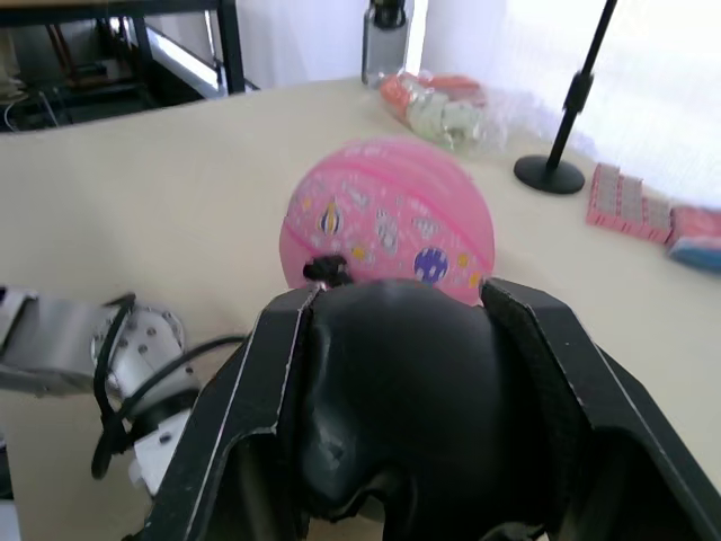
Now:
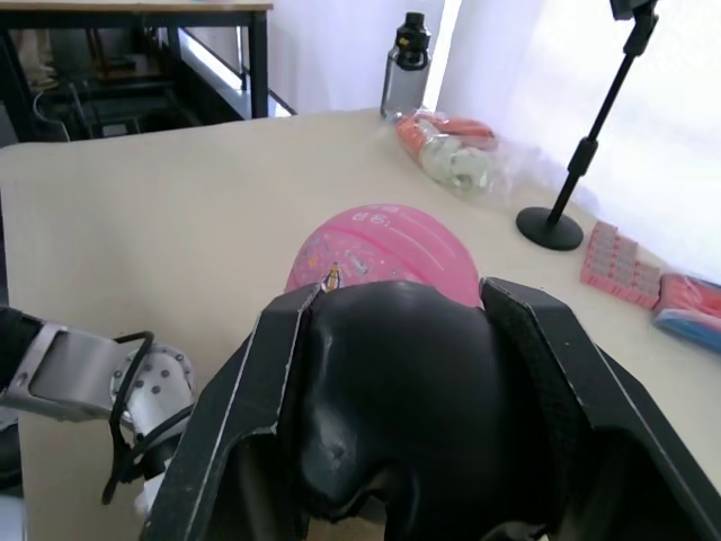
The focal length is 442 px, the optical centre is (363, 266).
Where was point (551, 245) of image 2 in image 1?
[553, 189]
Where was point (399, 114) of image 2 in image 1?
[381, 75]
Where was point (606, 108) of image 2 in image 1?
[600, 36]
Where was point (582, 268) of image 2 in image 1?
[588, 210]
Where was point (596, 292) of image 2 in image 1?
[605, 231]
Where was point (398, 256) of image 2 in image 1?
[398, 185]
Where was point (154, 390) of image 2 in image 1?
[141, 349]
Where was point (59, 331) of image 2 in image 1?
[27, 297]
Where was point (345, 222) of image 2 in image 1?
[337, 159]
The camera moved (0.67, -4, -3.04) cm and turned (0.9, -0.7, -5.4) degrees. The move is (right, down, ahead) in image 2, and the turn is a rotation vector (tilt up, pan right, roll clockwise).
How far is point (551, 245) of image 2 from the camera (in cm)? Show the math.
In image 1: (553, 189)
Lens distortion: small
Corrected for the turn = (553, 189) rotated by (-0.9, 0.7, 5.4) degrees = (565, 214)
Shift in y = 214 − 245 = -31 px
Pixels from centre = 214 − 266 = -52 px
Depth = (focal length × move down − pixels from centre × move ahead) / shift = (442 × (-4) − (-52) × (-3.04)) / (-31) = (-1768 − 158.08) / (-31) = -1926.08 / (-31) = 62.1 cm
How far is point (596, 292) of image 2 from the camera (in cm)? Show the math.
In image 1: (605, 231)
Lens distortion: small
Corrected for the turn = (605, 231) rotated by (-0.9, 0.7, 5.4) degrees = (614, 261)
Shift in y = 261 − 292 = -31 px
Pixels from centre = 261 − 266 = -5 px
Depth = (focal length × move down − pixels from centre × move ahead) / shift = (442 × (-4) − (-5) × (-3.04)) / (-31) = (-1768 − 15.2) / (-31) = -1783.2 / (-31) = 57.5 cm
